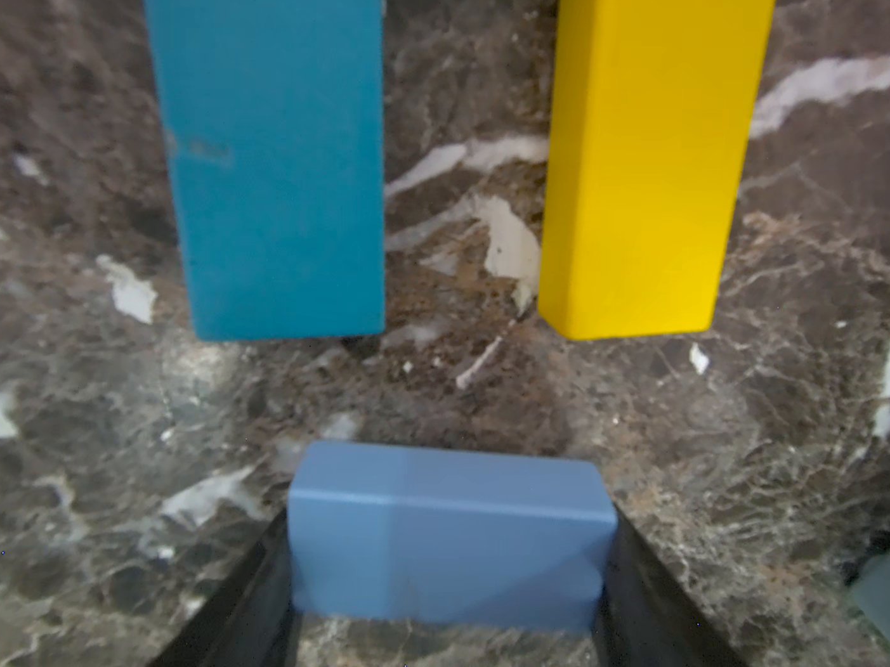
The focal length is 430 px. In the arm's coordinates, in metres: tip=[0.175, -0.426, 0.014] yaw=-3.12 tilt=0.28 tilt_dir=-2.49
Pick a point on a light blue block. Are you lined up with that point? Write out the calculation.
Light blue block: pixel (444, 525)
Where the gripper would land: (446, 526)
Offset right in the image ≈ -0.004 m
Offset up in the image ≈ 0.013 m
Image right, in the arm's axes = (cos(yaw), sin(yaw)) = (cos(-3.12), sin(-3.12)) = (-1.000, -0.022)
Image up, in the arm's axes = (-sin(yaw), cos(yaw)) = (0.022, -1.000)
Move = offset right × image right + offset up × image up = -0.004 × (-1.000, -0.022) + 0.013 × (0.022, -1.000) = (0.004, -0.013) m
Goal = tip + move = (0.175, -0.426) + (0.004, -0.013) = (0.179, -0.439) m
Length of the move = √(0.004² + (-0.013)²) = 0.014 m
Lined up (within 0.02 m)? 0.014 < 0.02, so yes
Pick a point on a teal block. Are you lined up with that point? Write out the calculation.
Teal block: pixel (273, 123)
Where the gripper would land: (446, 526)
Offset right in the image ≈ -0.026 m
Offset up in the image ≈ 0.080 m
Image right, in the arm's axes = (cos(yaw), sin(yaw)) = (cos(-3.12), sin(-3.12)) = (-1.000, -0.022)
Image up, in the arm's axes = (-sin(yaw), cos(yaw)) = (0.022, -1.000)
Move = offset right × image right + offset up × image up = -0.026 × (-1.000, -0.022) + 0.080 × (0.022, -1.000) = (0.028, -0.079) m
Goal = tip + move = (0.175, -0.426) + (0.028, -0.079) = (0.203, -0.505) m
Length of the move = √(0.028² + (-0.079)²) = 0.084 m
Lined up (within 0.02 m)? 0.084 ≥ 0.02, so no
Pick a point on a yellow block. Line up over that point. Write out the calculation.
Yellow block: pixel (653, 129)
Where the gripper would land: (446, 526)
Offset right in the image ≈ 0.033 m
Offset up in the image ≈ 0.078 m
Image right, in the arm's axes = (cos(yaw), sin(yaw)) = (cos(-3.12), sin(-3.12)) = (-1.000, -0.022)
Image up, in the arm's axes = (-sin(yaw), cos(yaw)) = (0.022, -1.000)
Move = offset right × image right + offset up × image up = 0.033 × (-1.000, -0.022) + 0.078 × (0.022, -1.000) = (-0.031, -0.079) m
Goal = tip + move = (0.175, -0.426) + (-0.031, -0.079) = (0.144, -0.505) m
Length of the move = √((-0.031)² + (-0.079)²) = 0.085 m
Lined up already (within 0.02 m)? 0.085 ≥ 0.02, so no
